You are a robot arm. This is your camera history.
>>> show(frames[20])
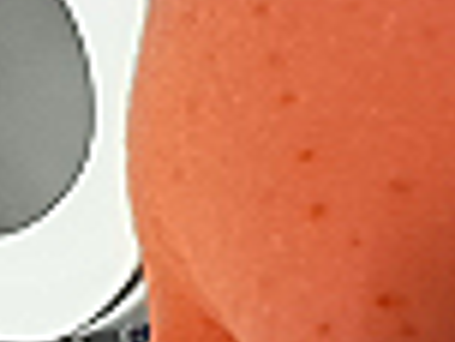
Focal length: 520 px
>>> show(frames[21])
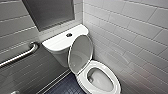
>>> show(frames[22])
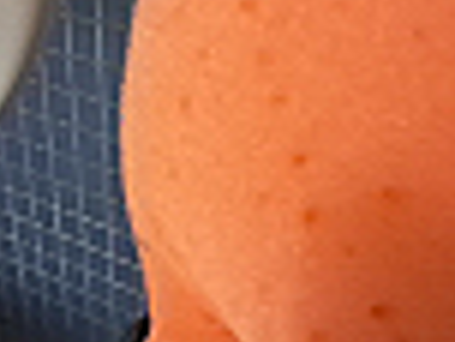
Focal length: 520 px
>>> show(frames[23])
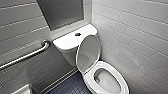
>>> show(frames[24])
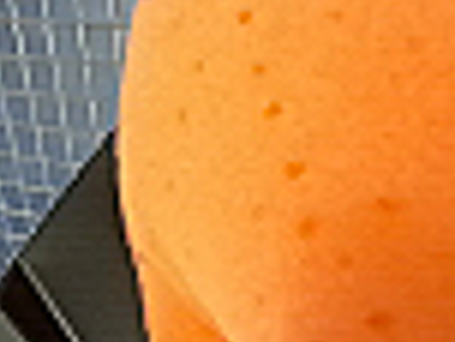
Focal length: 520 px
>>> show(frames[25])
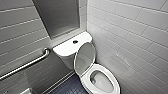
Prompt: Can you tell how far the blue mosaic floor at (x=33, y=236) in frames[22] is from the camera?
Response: 891 millimetres

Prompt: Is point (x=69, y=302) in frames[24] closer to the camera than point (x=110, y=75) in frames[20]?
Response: nope

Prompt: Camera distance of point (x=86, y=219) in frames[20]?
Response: 265 millimetres

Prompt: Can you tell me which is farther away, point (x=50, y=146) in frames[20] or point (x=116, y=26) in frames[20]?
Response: point (x=50, y=146) in frames[20]

